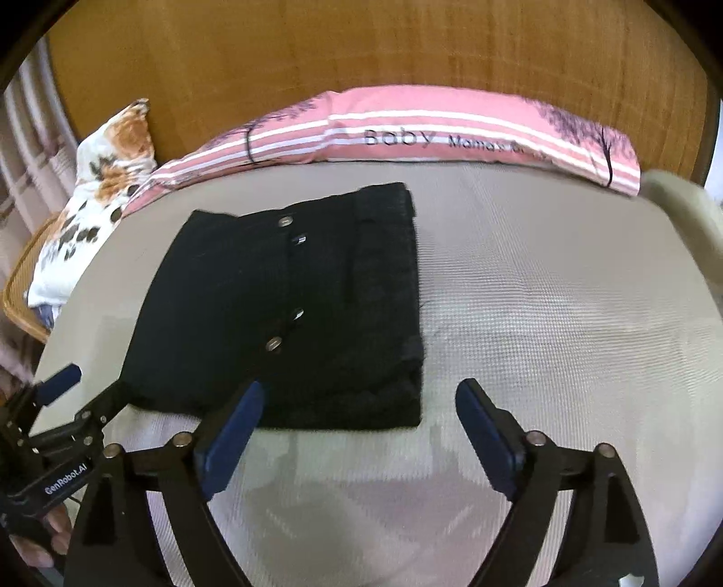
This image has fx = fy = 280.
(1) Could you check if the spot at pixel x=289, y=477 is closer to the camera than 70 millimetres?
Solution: No.
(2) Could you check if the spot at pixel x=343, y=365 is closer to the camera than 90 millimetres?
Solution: No.
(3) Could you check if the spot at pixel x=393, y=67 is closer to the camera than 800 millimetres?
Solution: Yes.
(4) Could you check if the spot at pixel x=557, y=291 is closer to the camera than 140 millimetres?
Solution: No.
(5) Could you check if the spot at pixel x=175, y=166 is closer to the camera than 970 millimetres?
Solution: Yes.
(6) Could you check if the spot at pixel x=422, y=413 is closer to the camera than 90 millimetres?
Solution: No.
